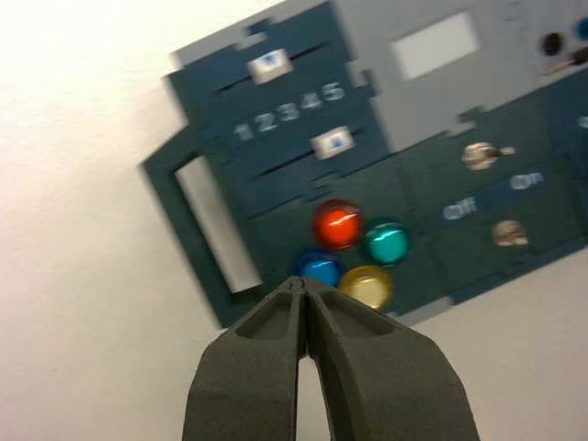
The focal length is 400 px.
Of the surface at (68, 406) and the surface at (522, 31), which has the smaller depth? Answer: The surface at (522, 31).
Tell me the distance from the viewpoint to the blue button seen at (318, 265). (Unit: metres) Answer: 0.248 meters.
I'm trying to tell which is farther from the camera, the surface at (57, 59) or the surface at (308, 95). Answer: The surface at (57, 59).
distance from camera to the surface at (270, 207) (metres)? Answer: 0.249 meters.
